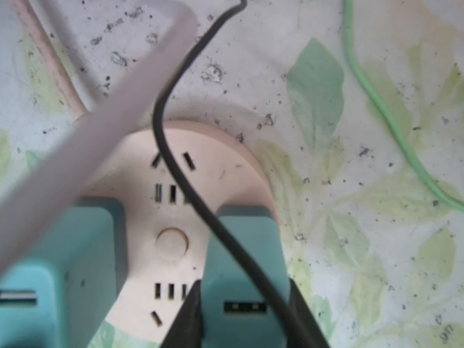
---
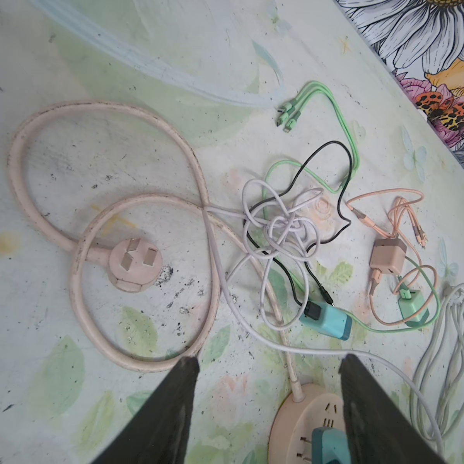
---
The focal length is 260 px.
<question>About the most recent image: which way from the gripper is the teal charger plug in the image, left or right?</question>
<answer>right</answer>
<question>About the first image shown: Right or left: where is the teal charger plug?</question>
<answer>left</answer>
